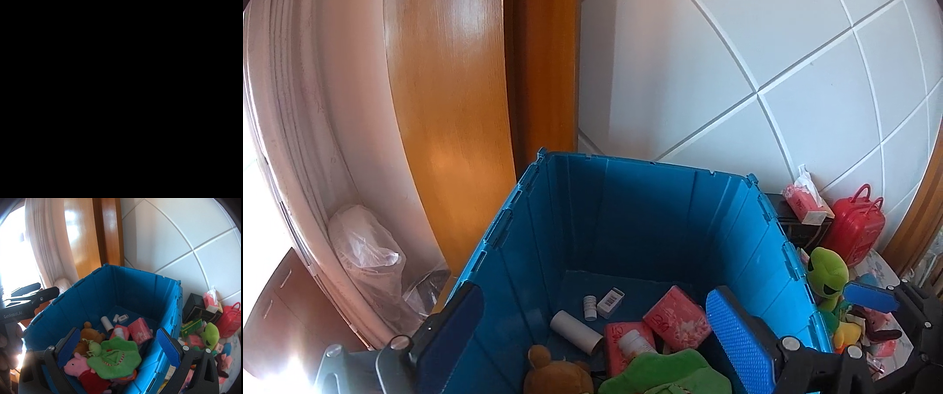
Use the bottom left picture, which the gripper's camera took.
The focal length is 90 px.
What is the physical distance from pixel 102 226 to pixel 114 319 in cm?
57.9

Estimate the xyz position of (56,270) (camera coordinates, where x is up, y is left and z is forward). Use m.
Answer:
(0.424, 0.859, 1.024)

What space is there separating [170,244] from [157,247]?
90 mm

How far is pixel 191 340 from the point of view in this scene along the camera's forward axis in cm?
35.5

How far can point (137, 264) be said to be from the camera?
0.60 metres

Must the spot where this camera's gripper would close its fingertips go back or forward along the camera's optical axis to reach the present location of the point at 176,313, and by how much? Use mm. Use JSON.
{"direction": "forward", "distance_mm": 90}

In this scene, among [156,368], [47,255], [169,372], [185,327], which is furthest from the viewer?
[47,255]

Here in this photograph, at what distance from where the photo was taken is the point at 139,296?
1.680ft

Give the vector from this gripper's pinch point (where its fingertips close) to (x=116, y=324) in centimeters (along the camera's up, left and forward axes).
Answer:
(-10.5, 1.6, 42.1)

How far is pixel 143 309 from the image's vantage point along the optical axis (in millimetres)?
551

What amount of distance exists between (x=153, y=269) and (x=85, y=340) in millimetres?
584

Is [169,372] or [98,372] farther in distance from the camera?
[169,372]

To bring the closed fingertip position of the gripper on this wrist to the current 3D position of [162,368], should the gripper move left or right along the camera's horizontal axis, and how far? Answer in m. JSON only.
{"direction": "right", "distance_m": 0.083}

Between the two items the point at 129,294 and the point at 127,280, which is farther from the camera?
the point at 129,294

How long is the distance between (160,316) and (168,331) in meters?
0.30

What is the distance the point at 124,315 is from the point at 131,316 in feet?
0.16

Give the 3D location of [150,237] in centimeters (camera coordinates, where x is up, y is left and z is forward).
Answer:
(37.6, -19.2, 43.1)

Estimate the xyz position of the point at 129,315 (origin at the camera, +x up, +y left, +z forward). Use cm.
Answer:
(-9.2, -7.3, 59.7)

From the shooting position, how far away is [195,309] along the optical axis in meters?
0.40

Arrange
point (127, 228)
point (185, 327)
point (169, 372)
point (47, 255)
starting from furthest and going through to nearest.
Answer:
point (47, 255) > point (127, 228) > point (185, 327) > point (169, 372)

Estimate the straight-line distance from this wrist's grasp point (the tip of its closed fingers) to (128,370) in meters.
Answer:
0.23

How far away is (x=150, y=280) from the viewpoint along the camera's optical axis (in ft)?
1.39

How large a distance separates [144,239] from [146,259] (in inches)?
5.28

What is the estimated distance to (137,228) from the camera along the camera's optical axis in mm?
433

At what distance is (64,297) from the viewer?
32.3 cm

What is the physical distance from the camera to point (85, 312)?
1.434 ft
